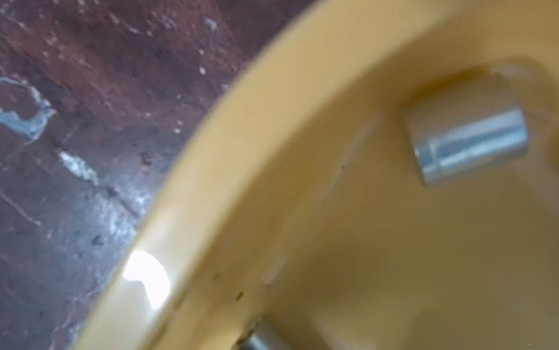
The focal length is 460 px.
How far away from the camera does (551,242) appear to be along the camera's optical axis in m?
0.095

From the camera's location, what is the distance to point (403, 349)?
0.349ft

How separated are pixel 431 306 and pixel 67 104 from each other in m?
0.094

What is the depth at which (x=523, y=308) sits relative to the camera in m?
0.099

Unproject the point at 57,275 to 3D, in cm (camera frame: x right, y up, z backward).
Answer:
(-5.6, -2.3, -12.2)

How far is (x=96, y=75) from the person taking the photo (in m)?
0.107

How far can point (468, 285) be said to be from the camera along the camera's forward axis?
0.328ft

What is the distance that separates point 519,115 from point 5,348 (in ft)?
0.450

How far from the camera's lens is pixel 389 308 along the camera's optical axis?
104mm

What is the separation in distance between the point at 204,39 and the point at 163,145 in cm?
2.5

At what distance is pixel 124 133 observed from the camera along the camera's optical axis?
0.109 metres

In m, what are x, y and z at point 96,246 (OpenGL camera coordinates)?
(-0.045, -0.016, -0.118)

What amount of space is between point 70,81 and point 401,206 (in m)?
0.081

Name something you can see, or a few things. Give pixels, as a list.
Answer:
- yellow plastic storage box [238, 121]

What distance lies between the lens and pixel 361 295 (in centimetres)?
10.5
